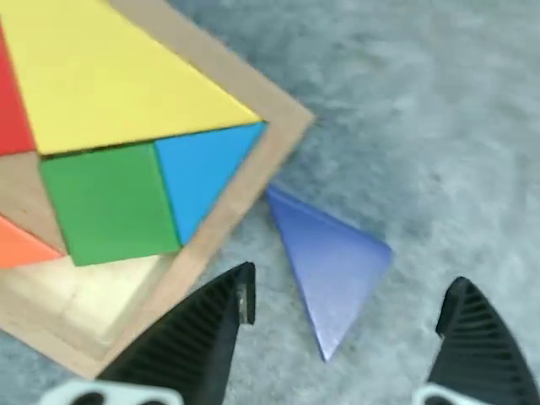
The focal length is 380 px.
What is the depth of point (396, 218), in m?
0.132
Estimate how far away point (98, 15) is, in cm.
10.9
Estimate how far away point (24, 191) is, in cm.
11.8
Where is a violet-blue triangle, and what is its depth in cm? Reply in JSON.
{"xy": [333, 257], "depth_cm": 12.7}
